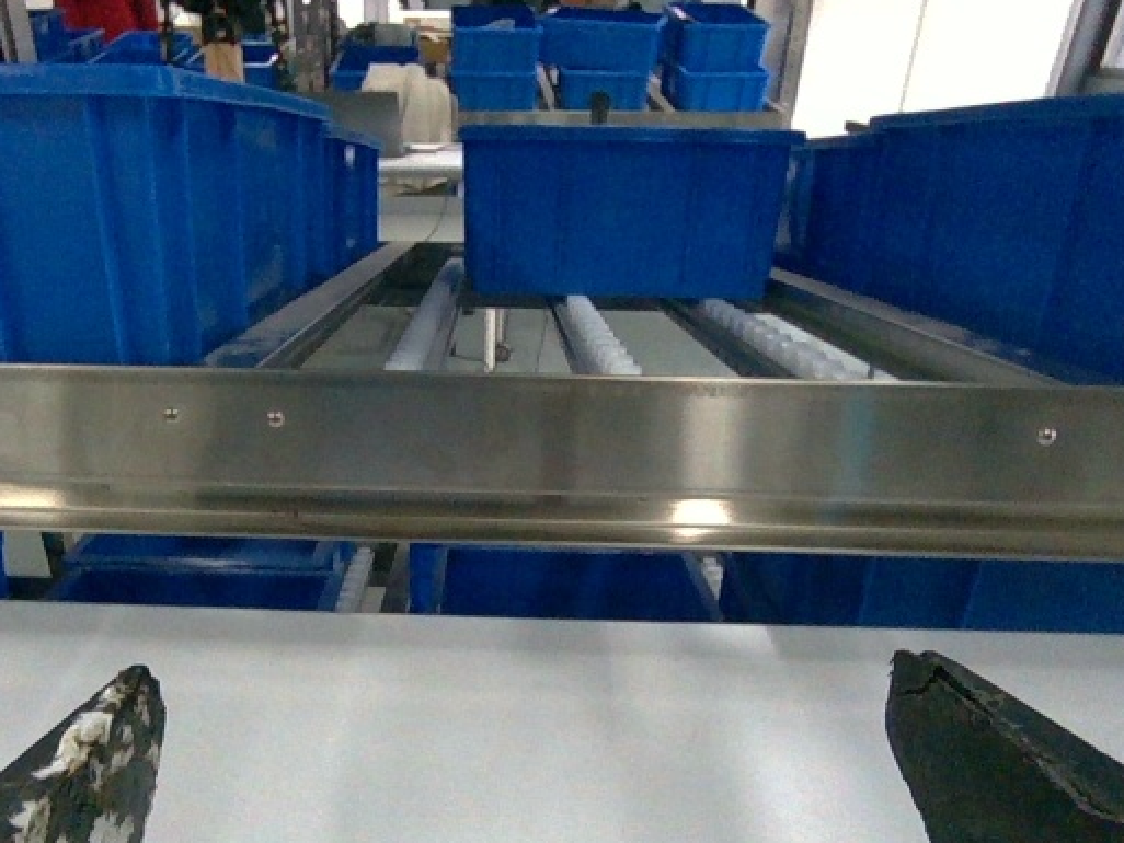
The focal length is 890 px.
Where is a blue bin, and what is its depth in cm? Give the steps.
Position in the image: (660, 211)
Opposite edges: (468, 210), (777, 215)
Apparent size = √((777 - 468)² + (215 - 210)²) = 309 px
Physical size ≈ 31.8 cm
Depth = focal length × physical size / apparent size = 890 × 31.8 / 309 = 91.6 cm
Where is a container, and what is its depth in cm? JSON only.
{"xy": [601, 592], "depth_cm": 120.2}
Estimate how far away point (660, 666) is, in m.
0.529
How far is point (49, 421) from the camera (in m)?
0.478
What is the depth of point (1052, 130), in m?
0.586
